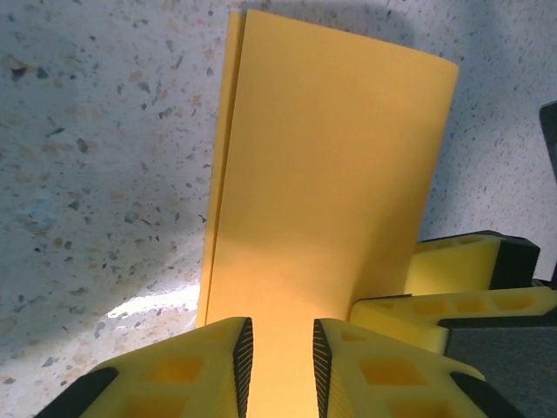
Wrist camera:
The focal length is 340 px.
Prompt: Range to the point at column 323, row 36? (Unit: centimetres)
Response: 10.2 cm

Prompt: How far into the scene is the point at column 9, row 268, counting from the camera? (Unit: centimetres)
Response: 7.9 cm

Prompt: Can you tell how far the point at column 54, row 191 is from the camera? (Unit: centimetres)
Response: 8.1 cm

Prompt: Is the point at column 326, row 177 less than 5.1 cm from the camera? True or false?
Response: false

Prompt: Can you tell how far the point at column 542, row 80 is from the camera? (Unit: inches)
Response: 9.7 in

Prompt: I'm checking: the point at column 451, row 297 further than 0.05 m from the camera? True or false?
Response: true

